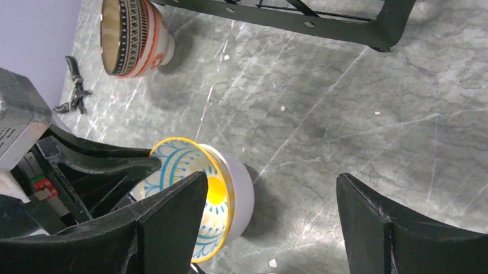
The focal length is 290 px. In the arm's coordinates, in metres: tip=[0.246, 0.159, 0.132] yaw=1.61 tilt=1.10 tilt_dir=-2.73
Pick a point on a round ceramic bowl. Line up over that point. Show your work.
Round ceramic bowl: pixel (229, 163)
Going straight down, the gripper lands at: (360, 176)
Error right in the image ~ -0.118 m
Error up in the image ~ 0.014 m
Image right, in the arm's axes = (cos(yaw), sin(yaw)) = (cos(1.61), sin(1.61)) = (-0.039, 0.999)
Image up, in the arm's axes = (-sin(yaw), cos(yaw)) = (-0.999, -0.039)
Move = error right * image right + error up * image up = -0.118 * (-0.039, 0.999) + 0.014 * (-0.999, -0.039) = (-0.009, -0.118) m
Target = tip + move = (0.246, 0.159) + (-0.009, -0.118) = (0.237, 0.041) m
Distance to move = sqrt((-0.009)**2 + (-0.118)**2) = 0.118 m
Lined up to begin with (within 0.02 m)? 0.118 >= 0.02, so no
